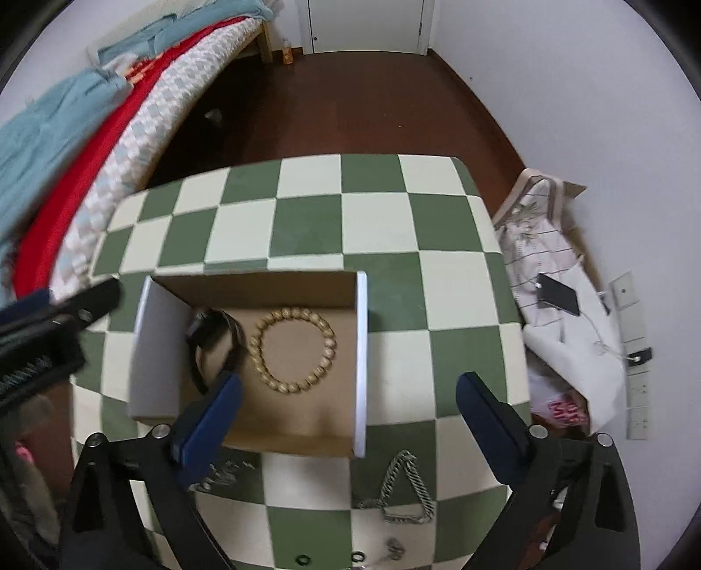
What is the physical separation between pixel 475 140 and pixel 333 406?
1278mm

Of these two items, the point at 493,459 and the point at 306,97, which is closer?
the point at 493,459

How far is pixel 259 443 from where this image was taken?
158mm

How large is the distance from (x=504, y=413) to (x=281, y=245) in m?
0.250

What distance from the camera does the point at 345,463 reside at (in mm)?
199

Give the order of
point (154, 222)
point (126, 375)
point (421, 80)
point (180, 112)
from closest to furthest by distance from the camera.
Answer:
point (126, 375) < point (154, 222) < point (180, 112) < point (421, 80)

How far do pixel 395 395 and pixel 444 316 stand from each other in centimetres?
8.7

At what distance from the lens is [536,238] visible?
0.555 metres

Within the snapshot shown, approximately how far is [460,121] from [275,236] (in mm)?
1280

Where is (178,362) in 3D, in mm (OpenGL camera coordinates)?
(-164, -62, -218)

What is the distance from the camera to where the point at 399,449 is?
0.202m

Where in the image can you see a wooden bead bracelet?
(331, 346)

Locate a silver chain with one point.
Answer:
[408,491]

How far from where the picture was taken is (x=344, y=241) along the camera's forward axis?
0.891 feet

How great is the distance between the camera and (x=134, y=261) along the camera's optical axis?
27.2 cm

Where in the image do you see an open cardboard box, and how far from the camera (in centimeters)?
[360,350], 16.2 centimeters

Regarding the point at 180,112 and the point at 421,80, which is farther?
the point at 421,80

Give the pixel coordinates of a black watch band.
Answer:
[210, 337]

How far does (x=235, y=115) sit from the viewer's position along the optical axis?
3.553 feet

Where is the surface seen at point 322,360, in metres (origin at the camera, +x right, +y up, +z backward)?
(-0.022, -0.052, -0.224)

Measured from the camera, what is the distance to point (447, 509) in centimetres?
17.8
